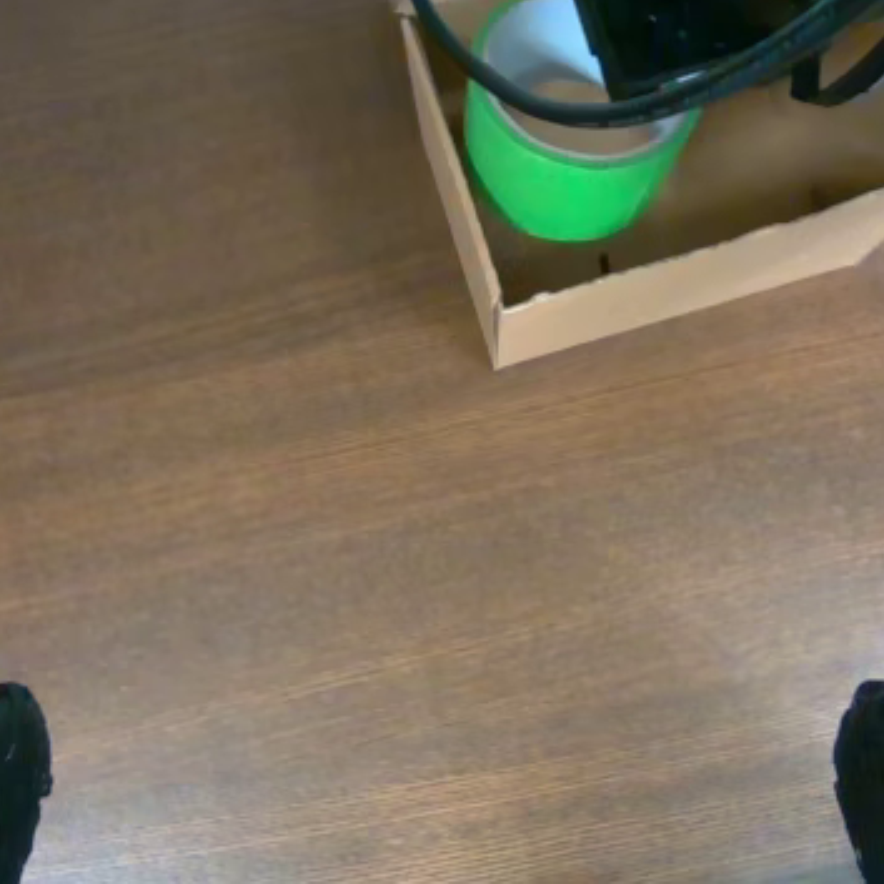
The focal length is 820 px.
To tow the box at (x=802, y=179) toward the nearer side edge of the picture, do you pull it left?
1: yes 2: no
2: no
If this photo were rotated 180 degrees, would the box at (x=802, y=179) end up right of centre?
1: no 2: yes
1: no
